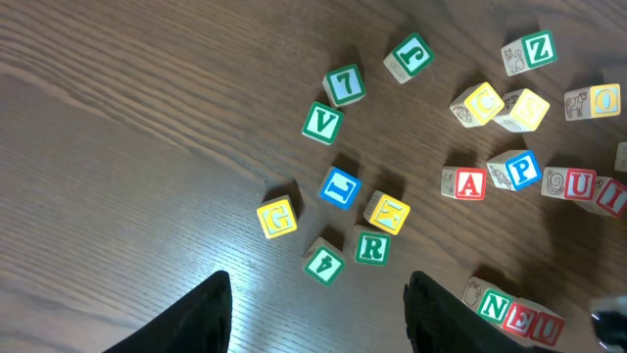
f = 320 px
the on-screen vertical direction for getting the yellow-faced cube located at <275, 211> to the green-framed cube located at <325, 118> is up
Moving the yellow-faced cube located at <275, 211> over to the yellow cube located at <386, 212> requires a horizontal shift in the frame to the right.
